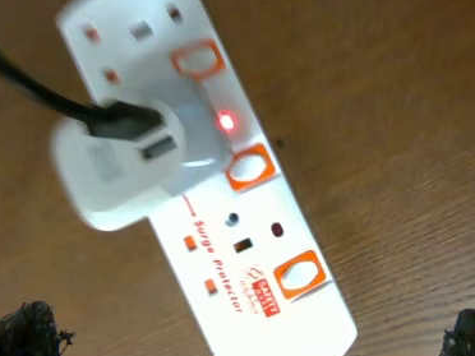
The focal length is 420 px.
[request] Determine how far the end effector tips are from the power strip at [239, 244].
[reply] Close to 0.092 m.
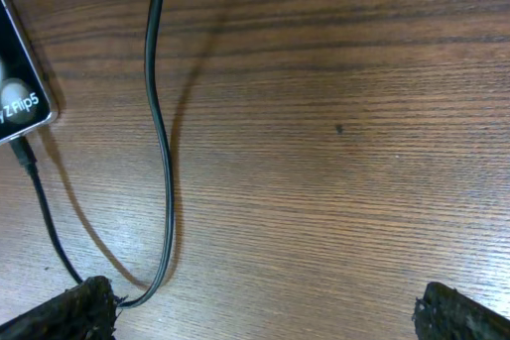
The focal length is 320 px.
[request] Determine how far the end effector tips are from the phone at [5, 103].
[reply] Close to 0.225 m.
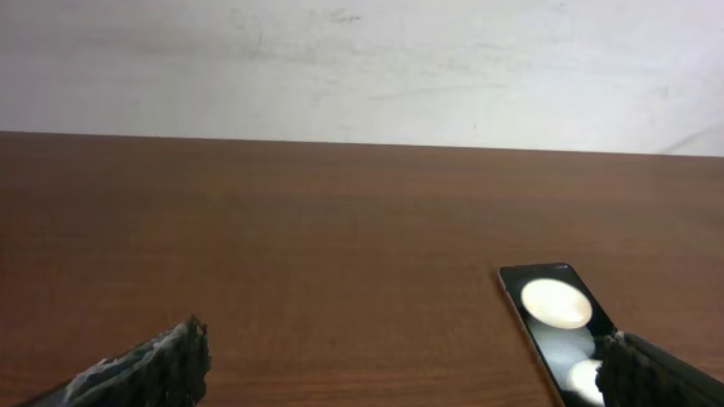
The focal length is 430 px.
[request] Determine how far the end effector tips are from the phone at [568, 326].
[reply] Close to 0.266 m.
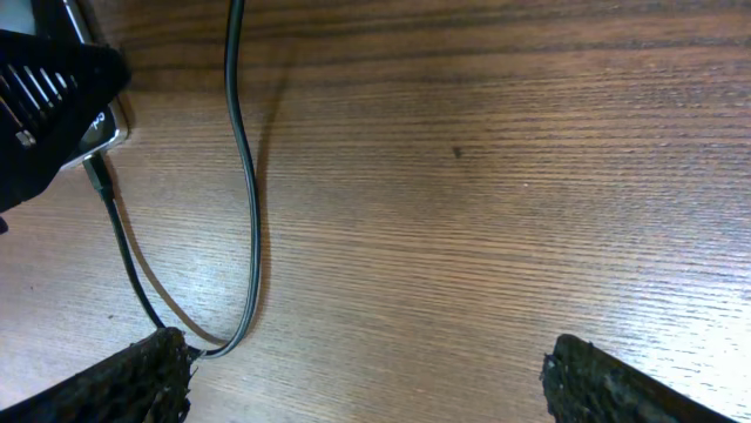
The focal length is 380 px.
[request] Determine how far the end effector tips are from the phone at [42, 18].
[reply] Close to 0.241 m.
